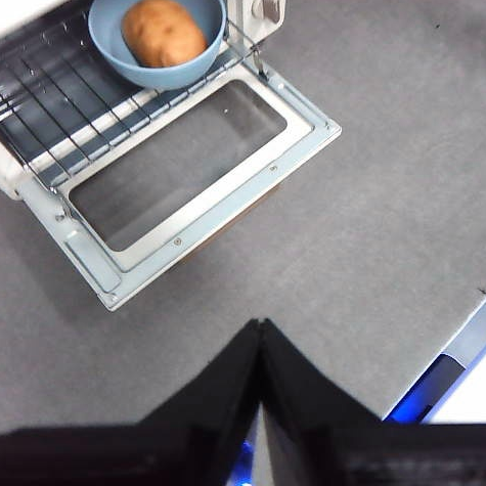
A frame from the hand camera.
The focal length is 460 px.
Say whether the arm needs to shift left or right to align with the bowl located at (x=103, y=40).
(A) left
(B) right
Answer: (A) left
Say whether the arm needs to shift left or right to align with the potato located at (x=163, y=32).
(A) right
(B) left
Answer: (B) left
how far till the fingertips are even with the bowl located at (x=103, y=40)
(A) 37.9 centimeters
(B) 64.4 centimeters
Answer: (A) 37.9 centimeters
How far does the hand need to go straight ahead to be even with the potato located at (x=163, y=32)?
(A) 35.4 centimeters
(B) 135.3 centimeters
(C) 86.6 centimeters
(D) 55.4 centimeters
Answer: (A) 35.4 centimeters
